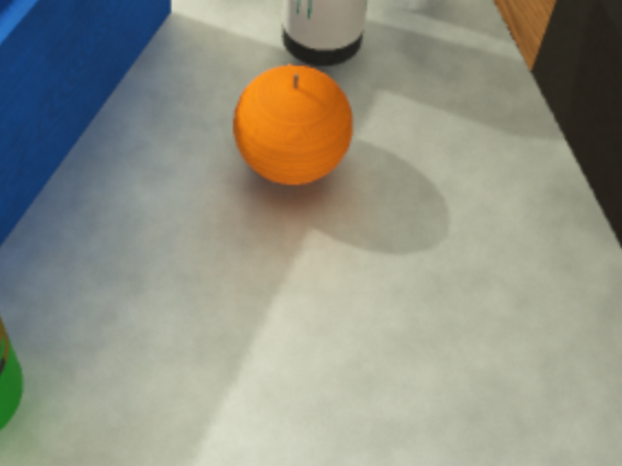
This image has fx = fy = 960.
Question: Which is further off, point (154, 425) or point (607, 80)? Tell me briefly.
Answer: Point (607, 80), by depth.

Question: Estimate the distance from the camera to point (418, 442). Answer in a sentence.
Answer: It's about 47.7 cm away.

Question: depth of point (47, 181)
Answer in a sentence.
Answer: I'd say 54.6 cm.

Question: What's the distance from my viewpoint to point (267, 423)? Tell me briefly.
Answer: Somewhere near 47.7 cm.

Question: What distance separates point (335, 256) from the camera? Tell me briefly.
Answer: Looks like 53.2 cm.

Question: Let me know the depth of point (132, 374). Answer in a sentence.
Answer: Point (132, 374) sits about 48.5 cm away.

